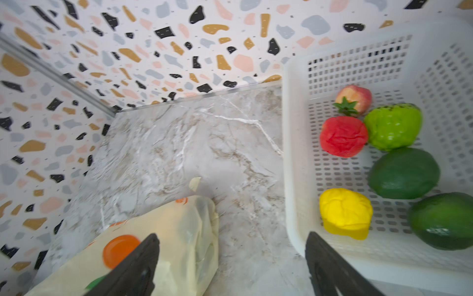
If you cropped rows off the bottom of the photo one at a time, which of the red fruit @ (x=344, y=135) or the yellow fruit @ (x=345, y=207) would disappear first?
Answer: The yellow fruit.
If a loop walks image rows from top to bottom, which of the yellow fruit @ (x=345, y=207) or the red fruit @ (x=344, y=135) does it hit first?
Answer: The red fruit.
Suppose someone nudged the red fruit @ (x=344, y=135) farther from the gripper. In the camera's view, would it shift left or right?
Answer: Right.
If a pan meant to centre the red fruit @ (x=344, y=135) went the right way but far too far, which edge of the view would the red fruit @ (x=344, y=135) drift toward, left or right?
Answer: Left.
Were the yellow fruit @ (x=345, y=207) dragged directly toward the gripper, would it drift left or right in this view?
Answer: Left.
